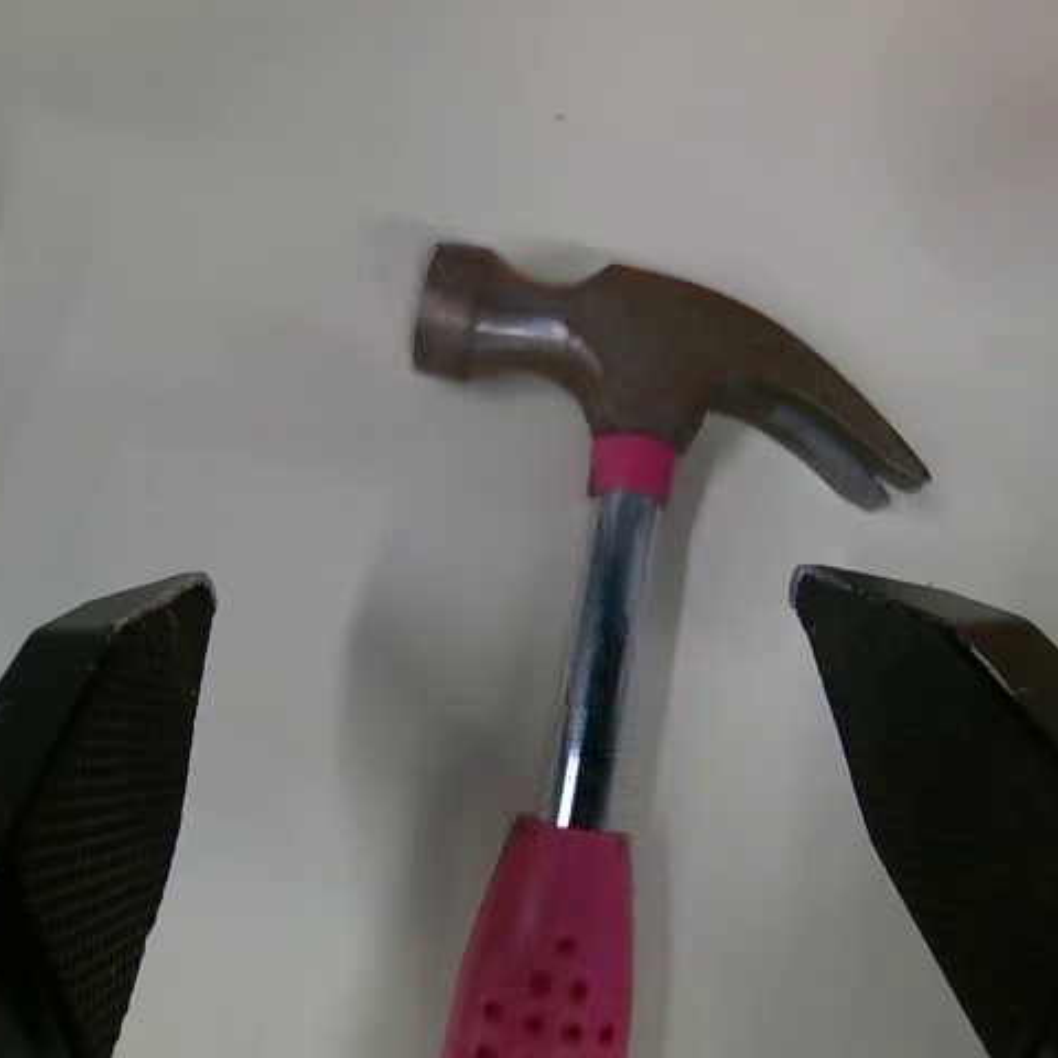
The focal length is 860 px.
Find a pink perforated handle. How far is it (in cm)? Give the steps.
Position in the image: (547, 964)
Edge pixels: (472, 936), (631, 936)
Size in pixels = 631 - 472 = 159 px
Actual size ≈ 1.9 cm
Depth = focal length * actual size / size in pixels = 860 * 1.9 / 159 = 10.3 cm
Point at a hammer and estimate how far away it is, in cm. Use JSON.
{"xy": [655, 351], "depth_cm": 11.8}
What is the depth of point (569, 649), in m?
0.117
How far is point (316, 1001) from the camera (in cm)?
10.8
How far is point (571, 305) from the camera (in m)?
0.121
